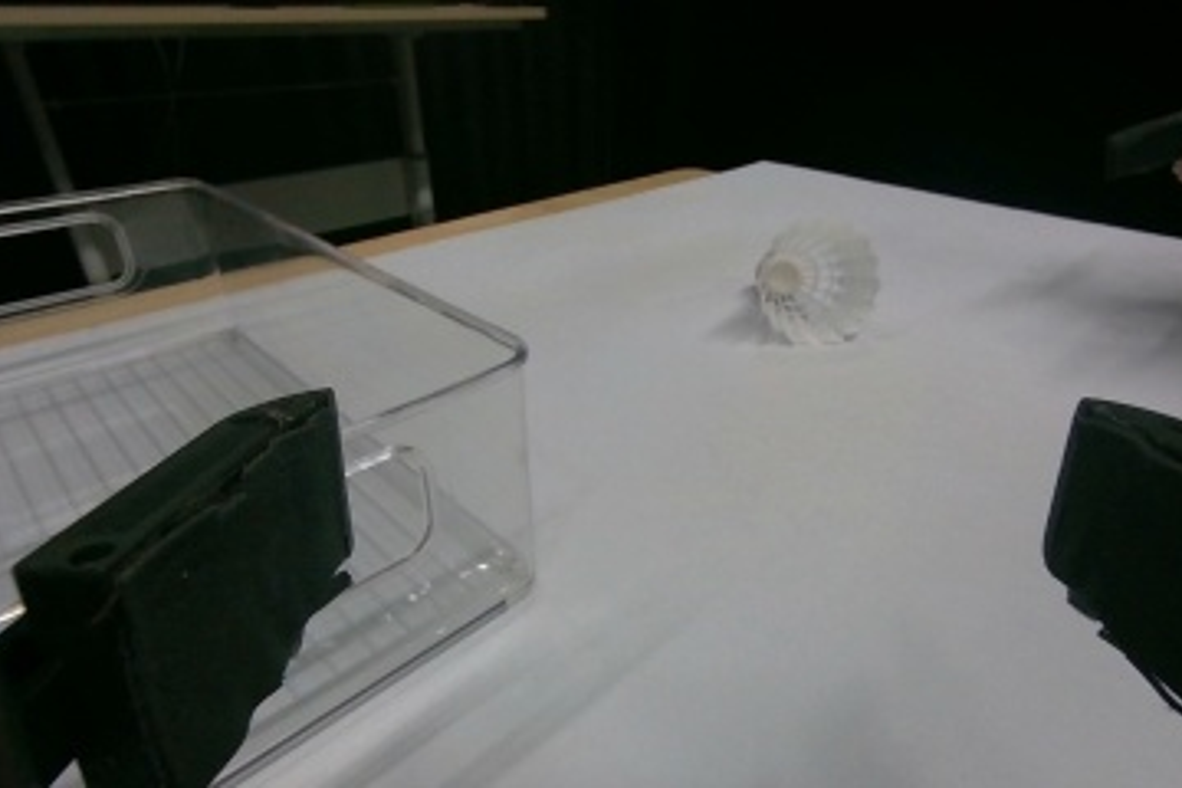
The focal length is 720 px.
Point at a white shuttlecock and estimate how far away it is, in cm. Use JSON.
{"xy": [815, 270], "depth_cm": 37.9}
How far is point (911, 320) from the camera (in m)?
0.391
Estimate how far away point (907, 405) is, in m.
0.311
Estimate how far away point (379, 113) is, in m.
1.416
